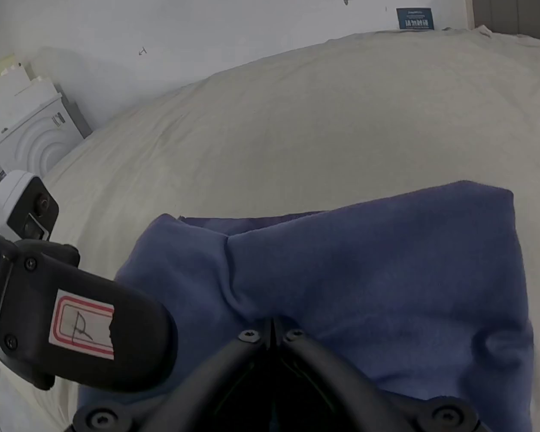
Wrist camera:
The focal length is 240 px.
Ranking the surface at (439, 286) and the surface at (74, 96) by depth, the farther comes out as the surface at (74, 96).
As the crow flies, the surface at (161, 34) to the surface at (213, 322) is 51 inches.
Looking at the surface at (359, 23) and the surface at (458, 352), what sits nearer the lens is the surface at (458, 352).
In the comparison between the surface at (386, 376) and the surface at (213, 322), the closer to the camera is the surface at (386, 376).
Seen from the camera, the surface at (161, 34) lies at a depth of 35 inches.
The surface at (386, 376) lies at a distance from the surface at (359, 23) of about 47 inches.
